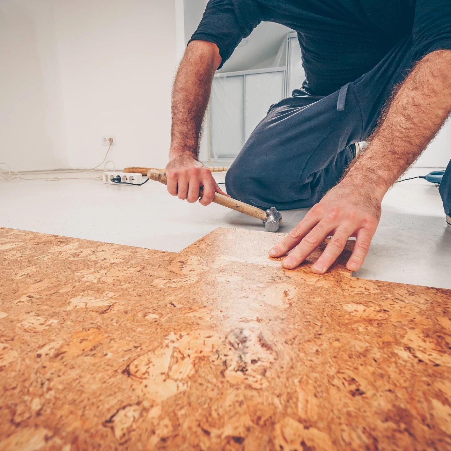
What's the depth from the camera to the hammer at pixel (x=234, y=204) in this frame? 31.4 in.
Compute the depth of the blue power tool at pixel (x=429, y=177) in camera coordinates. 51.7 in.
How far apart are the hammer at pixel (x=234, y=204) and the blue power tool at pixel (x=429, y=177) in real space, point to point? 33.2 in.
